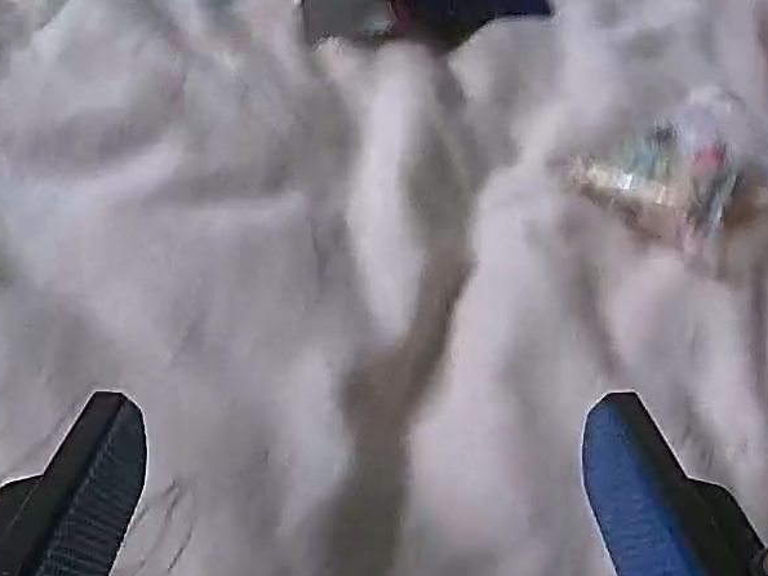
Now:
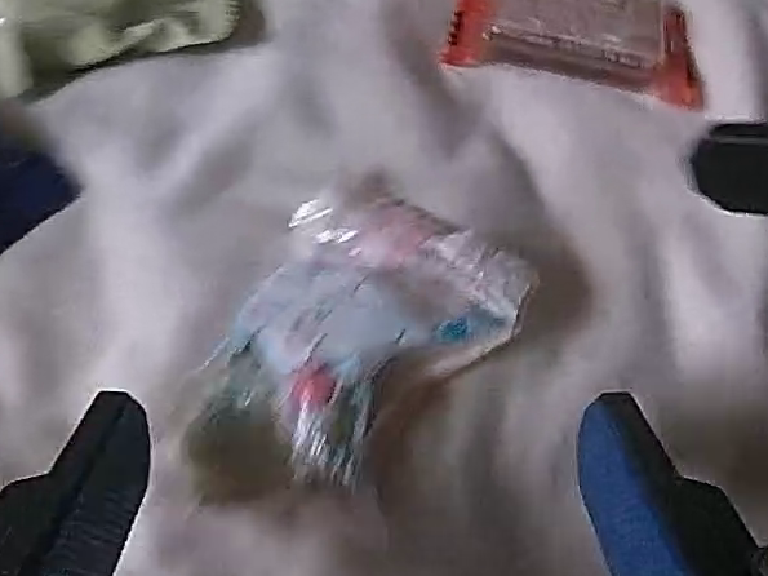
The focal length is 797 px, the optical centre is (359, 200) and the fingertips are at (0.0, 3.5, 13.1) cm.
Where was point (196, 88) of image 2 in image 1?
out of view
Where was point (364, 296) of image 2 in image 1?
[741, 130]
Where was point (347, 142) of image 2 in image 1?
[723, 71]
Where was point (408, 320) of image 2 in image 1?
[763, 152]
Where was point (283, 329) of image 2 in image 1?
[692, 128]
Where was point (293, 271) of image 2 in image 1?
[695, 107]
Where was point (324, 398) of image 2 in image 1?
[716, 166]
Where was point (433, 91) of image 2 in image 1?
out of view
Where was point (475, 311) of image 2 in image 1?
out of view
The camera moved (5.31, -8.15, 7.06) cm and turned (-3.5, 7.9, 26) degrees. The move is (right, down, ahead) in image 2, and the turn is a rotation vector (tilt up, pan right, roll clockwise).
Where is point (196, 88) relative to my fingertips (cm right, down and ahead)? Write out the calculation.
Match in image 1: out of view, so can't triangulate
Depth ≈ 17.3 cm
Right of the camera = (x − centre x) × depth ÷ focal length = (196 − 359) × 17.3 ÷ 797 = -3.5 cm
Down from the camera = (y − centre y) × depth ÷ focal length = (88 − 200) × 17.3 ÷ 797 = -2.4 cm
From the fingertips = (right, down, depth) − fingertips = (-3.5, -2.4, 17.3) − (0.0, 3.5, 13.1) = (-3.5, -5.9, 4.2) cm
Between the fingers? no
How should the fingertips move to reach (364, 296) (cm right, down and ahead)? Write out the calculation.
Match in image 1: (741, 130)
Lens distortion: large, but it mostly cancels out here
Corrected for the turn = (741, 130) rotated by (3.5, -7.9, -26) degrees = (545, -44)
Disparity in y = -44 − 296 = -340 px
Pixels from centre = -44 − 200 = -244 px
Depth = (focal length × move down − pixels from centre × move ahead) ÷ disparity = (797 × (-8.15) − (-244) × 7.06) ÷ (-340) = (-6495.55 − (-1722.64)) ÷ (-340) = -4772.91 ÷ (-340) = 14.0 cm
Right of the camera = (x − centre x) × depth ÷ focal length = (364 − 359) × 14.0 ÷ 797 = 0.1 cm
Down from the camera = (y − centre y) × depth ÷ focal length = (296 − 200) × 14.0 ÷ 797 = 1.7 cm
From the fingertips = (right, down, depth) − fingertips = (0.1, 1.7, 14.0) − (0.0, 3.5, 13.1) = (0.1, -1.8, 0.9) cm
Between the fingers? maybe
